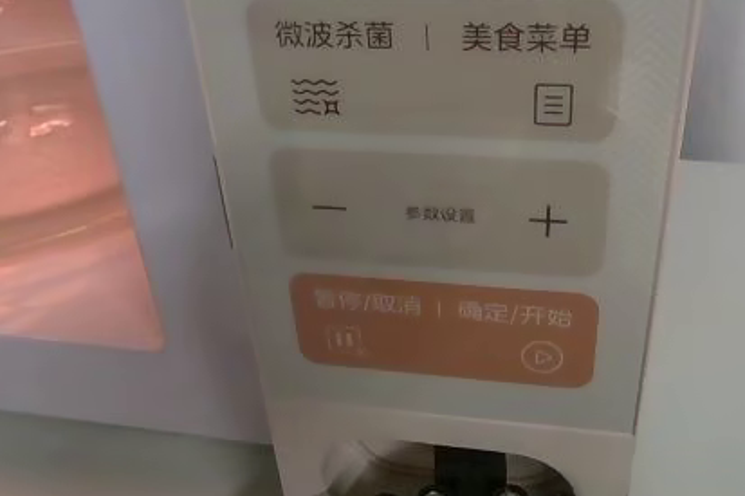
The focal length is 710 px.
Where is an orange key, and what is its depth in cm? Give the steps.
Position in the image: (442, 338)
Endpoints: (295, 319), (596, 342)
Size in the image = sqrt((596 - 295)**2 + (342 - 319)**2) = 302 px
Real size ~ 5.9 cm
Depth = focal length * real size / size in the image = 710 * 5.9 / 302 = 13.9 cm
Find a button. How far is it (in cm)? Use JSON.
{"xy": [377, 468], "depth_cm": 16.3}
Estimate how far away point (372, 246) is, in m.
0.131
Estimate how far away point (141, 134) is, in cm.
13.0
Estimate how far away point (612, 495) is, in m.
0.161
